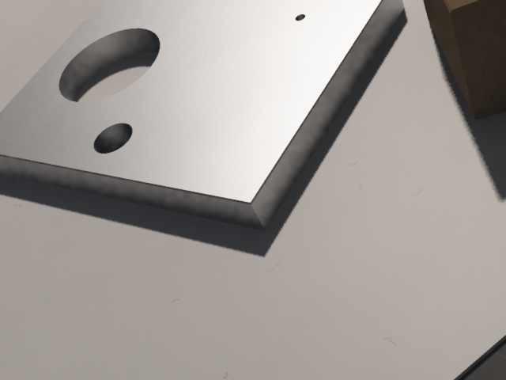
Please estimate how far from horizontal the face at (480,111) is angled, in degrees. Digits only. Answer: 90
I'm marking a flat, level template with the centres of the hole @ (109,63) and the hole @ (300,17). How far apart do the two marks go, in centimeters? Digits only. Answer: 9.2
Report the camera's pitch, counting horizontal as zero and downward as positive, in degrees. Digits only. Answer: 41
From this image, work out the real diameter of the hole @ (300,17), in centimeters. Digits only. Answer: 0.5
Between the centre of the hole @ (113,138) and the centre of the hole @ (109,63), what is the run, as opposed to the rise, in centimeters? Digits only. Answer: 5.6
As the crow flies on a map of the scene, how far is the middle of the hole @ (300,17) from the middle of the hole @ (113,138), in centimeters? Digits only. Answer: 9.3
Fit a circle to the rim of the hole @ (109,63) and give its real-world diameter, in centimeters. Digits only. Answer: 5.1
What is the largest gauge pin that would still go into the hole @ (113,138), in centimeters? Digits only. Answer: 1.8
